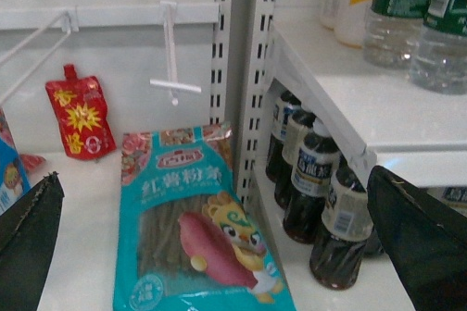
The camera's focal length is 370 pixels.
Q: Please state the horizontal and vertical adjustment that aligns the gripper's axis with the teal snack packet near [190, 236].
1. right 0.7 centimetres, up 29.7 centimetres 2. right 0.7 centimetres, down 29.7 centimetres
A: 2. right 0.7 centimetres, down 29.7 centimetres
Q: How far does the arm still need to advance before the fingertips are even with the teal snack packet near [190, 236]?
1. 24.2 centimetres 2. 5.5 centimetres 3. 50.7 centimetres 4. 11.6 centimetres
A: 1. 24.2 centimetres
